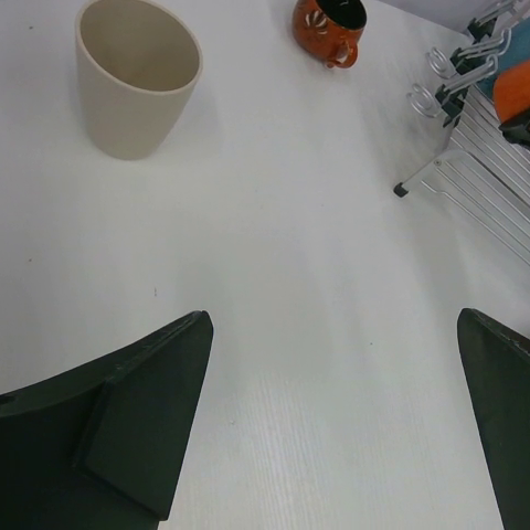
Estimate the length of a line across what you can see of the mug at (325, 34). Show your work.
Actual span ≈ 7.9 cm
Edges: (294, 34), (361, 34)
Span in pixels = 361 - 294 = 67 px
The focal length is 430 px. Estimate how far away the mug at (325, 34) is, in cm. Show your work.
Distance = focal length × actual span / span in pixels = 430 × 7.9 / 67 = 50.7 cm
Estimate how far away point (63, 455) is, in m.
0.071
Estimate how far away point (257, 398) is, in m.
0.348
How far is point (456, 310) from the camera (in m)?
0.497
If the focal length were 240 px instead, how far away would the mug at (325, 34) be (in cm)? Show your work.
Distance = focal length × actual span / span in pixels = 240 × 7.9 / 67 = 28.3 cm
